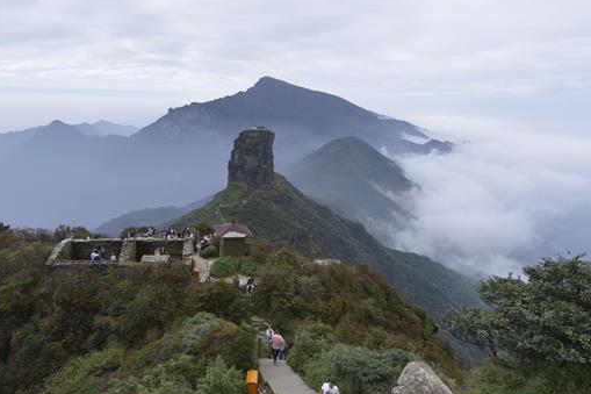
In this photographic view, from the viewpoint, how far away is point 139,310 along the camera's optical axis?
18350 mm

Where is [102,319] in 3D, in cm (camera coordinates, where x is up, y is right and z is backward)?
(-556, -903, -1856)

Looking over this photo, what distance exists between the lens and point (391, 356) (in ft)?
46.1

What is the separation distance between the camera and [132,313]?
60.3 ft

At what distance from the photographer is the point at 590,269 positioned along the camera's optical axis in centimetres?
1051

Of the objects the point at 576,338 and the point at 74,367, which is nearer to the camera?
the point at 576,338

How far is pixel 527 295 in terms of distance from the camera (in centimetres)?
1071

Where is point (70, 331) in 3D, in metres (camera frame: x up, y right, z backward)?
(-6.24, -10.66, -18.69)

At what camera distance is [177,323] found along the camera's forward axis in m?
17.7

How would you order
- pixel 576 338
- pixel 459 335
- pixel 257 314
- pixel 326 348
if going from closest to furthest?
pixel 576 338 → pixel 459 335 → pixel 326 348 → pixel 257 314

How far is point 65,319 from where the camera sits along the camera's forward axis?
18.9 m

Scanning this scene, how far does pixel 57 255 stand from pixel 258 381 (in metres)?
15.0

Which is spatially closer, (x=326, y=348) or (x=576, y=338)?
(x=576, y=338)

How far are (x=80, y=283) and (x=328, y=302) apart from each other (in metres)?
12.3

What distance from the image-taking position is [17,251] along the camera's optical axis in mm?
22055

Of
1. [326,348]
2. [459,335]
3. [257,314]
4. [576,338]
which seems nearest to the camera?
[576,338]

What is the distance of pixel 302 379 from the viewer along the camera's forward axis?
48.6 feet

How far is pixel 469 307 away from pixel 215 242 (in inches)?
833

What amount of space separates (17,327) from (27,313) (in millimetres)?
688

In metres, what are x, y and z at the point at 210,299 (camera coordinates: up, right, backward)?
(-4.53, -4.05, -18.80)

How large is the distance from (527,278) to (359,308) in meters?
11.1

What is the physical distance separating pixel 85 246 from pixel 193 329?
42.9 ft

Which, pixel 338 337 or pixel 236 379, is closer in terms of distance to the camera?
pixel 236 379
